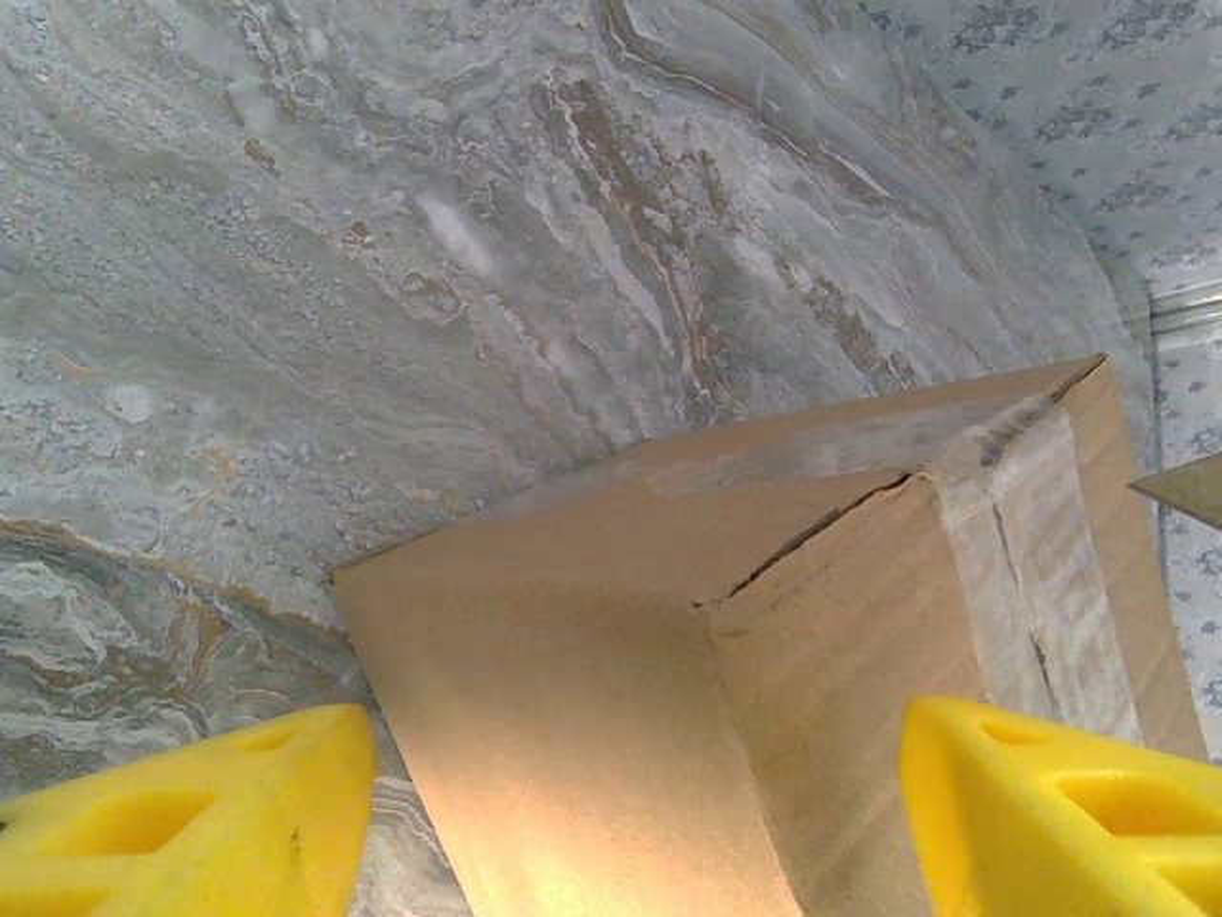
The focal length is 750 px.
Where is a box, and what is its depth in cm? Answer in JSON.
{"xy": [646, 673], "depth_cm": 10.1}
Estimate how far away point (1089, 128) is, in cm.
54.3
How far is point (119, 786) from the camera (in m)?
0.07
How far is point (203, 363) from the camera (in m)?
0.20
